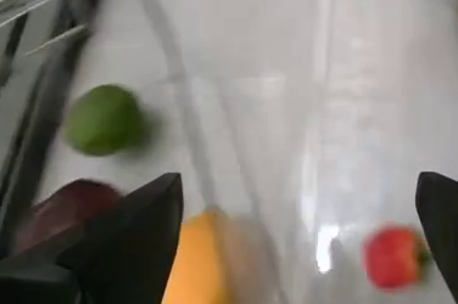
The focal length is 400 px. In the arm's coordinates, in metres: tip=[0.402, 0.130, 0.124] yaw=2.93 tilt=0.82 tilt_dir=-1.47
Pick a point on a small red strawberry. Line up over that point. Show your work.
Small red strawberry: at (394, 258)
Going straight down, the gripper lands at: (353, 246)
Error right in the picture ≈ 0.022 m
Error up in the picture ≈ -0.010 m
Picture right, in the arm's axes = (cos(yaw), sin(yaw)) = (cos(2.93), sin(2.93)) = (-0.978, 0.210)
Picture up, in the arm's axes = (-sin(yaw), cos(yaw)) = (-0.210, -0.978)
Move = error right × picture right + error up × picture up = 0.022 × (-0.978, 0.210) + (-0.010) × (-0.210, -0.978) = (-0.019, 0.014) m
Target = tip + move = (0.402, 0.130) + (-0.019, 0.014) = (0.383, 0.144) m
Length of the move = √((-0.019)² + 0.014²) = 0.024 m
Lined up to begin with (within 0.02 m)? 0.024 ≥ 0.02, so no
